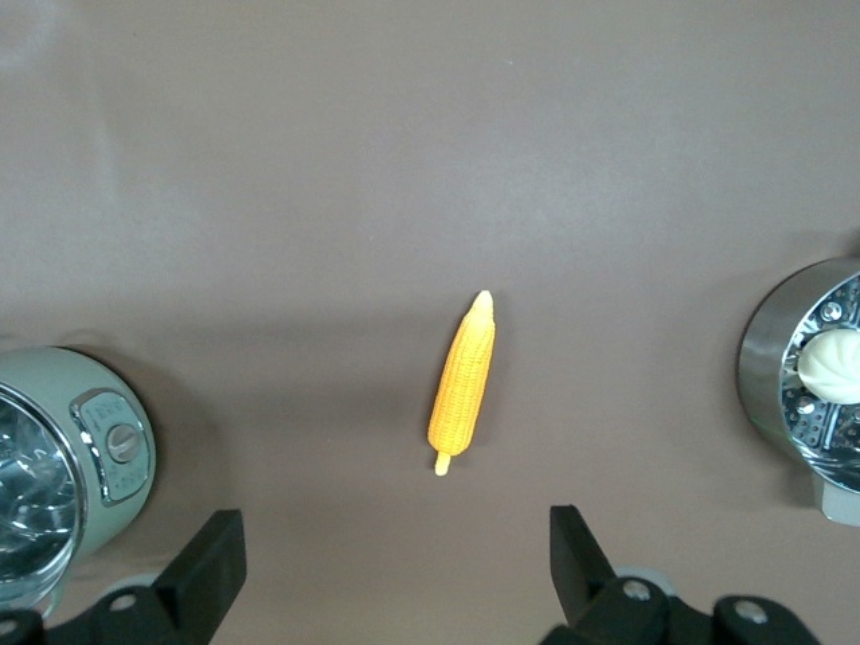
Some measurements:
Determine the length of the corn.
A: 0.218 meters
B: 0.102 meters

A: 0.218 meters

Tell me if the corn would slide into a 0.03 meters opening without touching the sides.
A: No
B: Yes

A: No

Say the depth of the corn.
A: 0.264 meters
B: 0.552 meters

B: 0.552 meters

